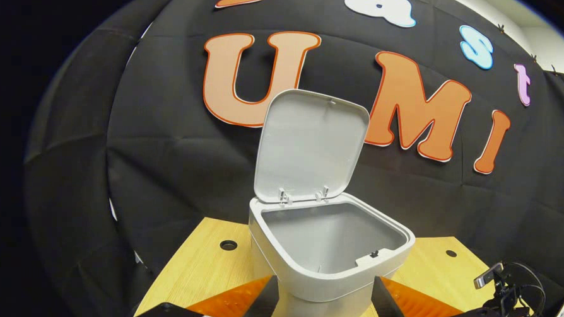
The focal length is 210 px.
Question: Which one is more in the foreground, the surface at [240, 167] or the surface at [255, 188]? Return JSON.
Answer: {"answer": "surface at [255, 188]"}

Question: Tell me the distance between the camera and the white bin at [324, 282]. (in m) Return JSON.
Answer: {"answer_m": 0.17}

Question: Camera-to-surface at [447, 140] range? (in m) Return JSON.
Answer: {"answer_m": 0.52}

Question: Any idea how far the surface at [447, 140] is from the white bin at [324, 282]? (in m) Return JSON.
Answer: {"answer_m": 0.67}

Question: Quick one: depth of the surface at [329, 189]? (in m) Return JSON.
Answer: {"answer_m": 0.42}

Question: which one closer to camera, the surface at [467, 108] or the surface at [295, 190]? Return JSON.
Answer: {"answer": "surface at [295, 190]"}

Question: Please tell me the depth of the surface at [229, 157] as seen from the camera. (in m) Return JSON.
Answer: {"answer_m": 0.65}

